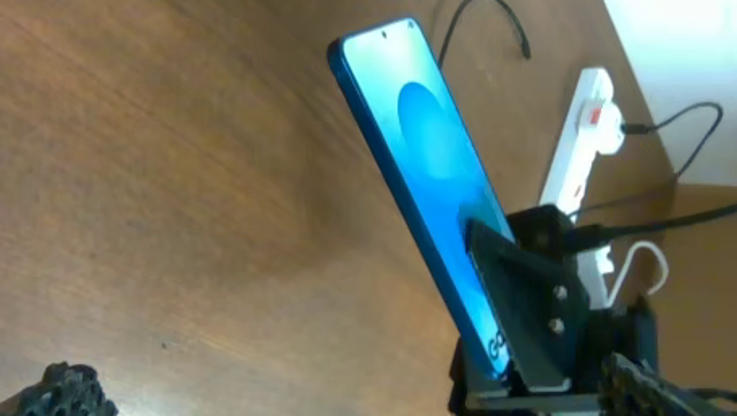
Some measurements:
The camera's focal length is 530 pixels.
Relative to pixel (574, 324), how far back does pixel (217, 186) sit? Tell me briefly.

The depth gap between pixel (574, 324) and the farther pixel (217, 186) is 0.082 m.

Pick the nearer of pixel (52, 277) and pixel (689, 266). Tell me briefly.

Measured from the camera, the closer of pixel (52, 277) and pixel (689, 266) is pixel (52, 277).

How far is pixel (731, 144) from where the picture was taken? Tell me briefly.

Pixel (731, 144) lies at roughly 0.861 m from the camera.

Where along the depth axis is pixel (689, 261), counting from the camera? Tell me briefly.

Relative to the camera, pixel (689, 261) sits at a depth of 0.950 m.

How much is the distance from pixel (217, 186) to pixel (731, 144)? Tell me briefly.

The 3D distance between pixel (217, 186) and pixel (731, 144) comes to 0.870 m.

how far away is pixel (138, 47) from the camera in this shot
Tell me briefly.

From the viewpoint of this photo, pixel (138, 47) is 0.292 m away.

